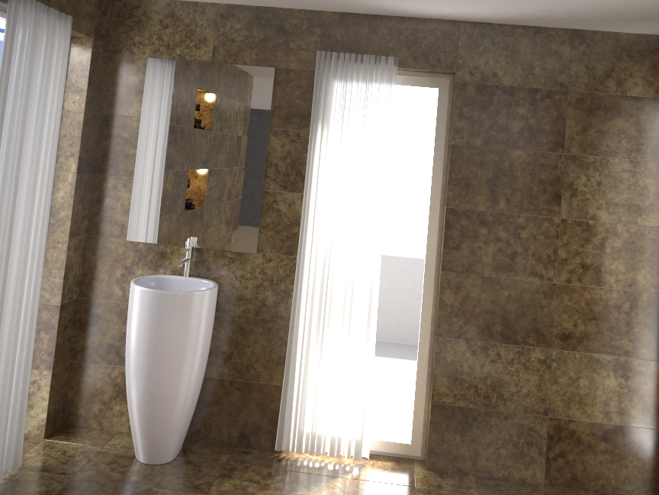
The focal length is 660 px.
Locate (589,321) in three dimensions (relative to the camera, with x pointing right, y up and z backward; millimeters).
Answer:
(1425, -398, -3741)

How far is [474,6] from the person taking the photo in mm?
3236

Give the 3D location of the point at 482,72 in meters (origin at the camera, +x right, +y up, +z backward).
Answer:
(0.87, 0.98, -3.62)

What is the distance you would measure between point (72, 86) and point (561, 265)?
2916 mm

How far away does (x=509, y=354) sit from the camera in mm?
3811

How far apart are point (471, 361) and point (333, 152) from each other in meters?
1.38

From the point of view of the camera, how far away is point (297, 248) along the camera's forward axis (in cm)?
386

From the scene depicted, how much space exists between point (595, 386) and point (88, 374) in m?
2.84

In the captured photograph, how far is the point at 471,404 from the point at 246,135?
1948 mm

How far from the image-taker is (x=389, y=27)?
3643 mm

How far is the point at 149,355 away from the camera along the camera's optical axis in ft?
11.7

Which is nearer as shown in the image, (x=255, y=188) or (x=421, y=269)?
(x=255, y=188)

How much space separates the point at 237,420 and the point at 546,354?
69.2 inches

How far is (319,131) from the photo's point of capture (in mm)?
3753

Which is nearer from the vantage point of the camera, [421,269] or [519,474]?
[519,474]

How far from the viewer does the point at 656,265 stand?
144 inches

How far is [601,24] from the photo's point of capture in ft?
11.0

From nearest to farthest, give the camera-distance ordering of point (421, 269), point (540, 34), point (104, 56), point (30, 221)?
point (30, 221) < point (540, 34) < point (104, 56) < point (421, 269)

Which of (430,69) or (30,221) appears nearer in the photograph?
(30,221)

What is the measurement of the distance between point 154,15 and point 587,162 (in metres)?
2.66

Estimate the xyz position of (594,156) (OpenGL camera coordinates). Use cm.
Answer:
(148, 49, -362)

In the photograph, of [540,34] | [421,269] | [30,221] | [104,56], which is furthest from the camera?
[421,269]

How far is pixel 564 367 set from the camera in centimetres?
379
